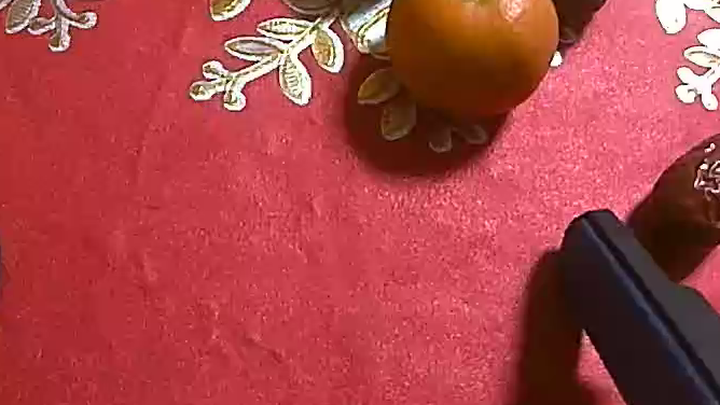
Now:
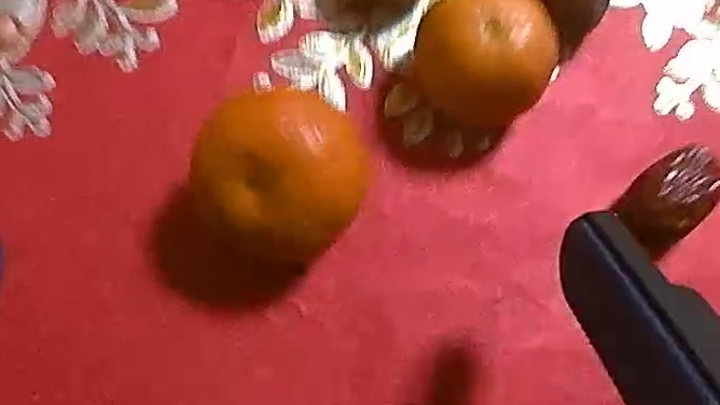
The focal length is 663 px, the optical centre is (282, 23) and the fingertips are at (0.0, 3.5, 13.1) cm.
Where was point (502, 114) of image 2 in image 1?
[497, 101]
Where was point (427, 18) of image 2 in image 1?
out of view
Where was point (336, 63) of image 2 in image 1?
[301, 47]
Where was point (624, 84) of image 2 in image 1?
[639, 70]
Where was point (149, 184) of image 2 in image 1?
[74, 177]
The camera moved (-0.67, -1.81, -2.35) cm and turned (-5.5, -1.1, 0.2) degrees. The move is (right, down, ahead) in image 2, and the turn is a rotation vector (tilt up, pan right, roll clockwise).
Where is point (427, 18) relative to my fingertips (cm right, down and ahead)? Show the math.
Match in image 1: out of view, so can't triangulate
Depth by eye ≈ 14.3 cm
Right of the camera = (x - centre x) · depth / focal length = (427 - 282) · 14.3 / 663 = 3.1 cm
Down from the camera = (y - centre y) · depth / focal length = (18 - 23) · 14.3 / 663 = -0.1 cm
From the fingertips = (right, down, depth) - fingertips = (3.1, -0.1, 14.3) - (0.0, 3.5, 13.1) = (3.1, -3.6, 1.2) cm
Between the fingers? no
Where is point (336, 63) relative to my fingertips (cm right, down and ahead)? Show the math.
Match in image 1: (301, 47)
Lens distortion: small
Without the rotation = (301, 47) rotated by (5.5, 1.1, -0.2) degrees = (314, -17)
Parallax in y = -17 - 63 = -80 px
Pixels from centre = -17 - 23 = -40 px
Depth = (focal length · move down - pixels from centre · move ahead) / parallax = (663 · (-1.81) - (-40) · (-2.35)) / (-80) = (-1200.03 - 94) / (-80) = -1294.03 / (-80) = 16.2 cm
Right of the camera = (x - centre x) · depth / focal length = (336 - 282) · 16.2 / 663 = 1.3 cm
Down from the camera = (y - centre y) · depth / focal length = (63 - 23) · 16.2 / 663 = 1.0 cm
From the fingertips = (right, down, depth) - fingertips = (1.3, 1.0, 16.2) - (0.0, 3.5, 13.1) = (1.3, -2.5, 3.1) cm
Between the fingers? no
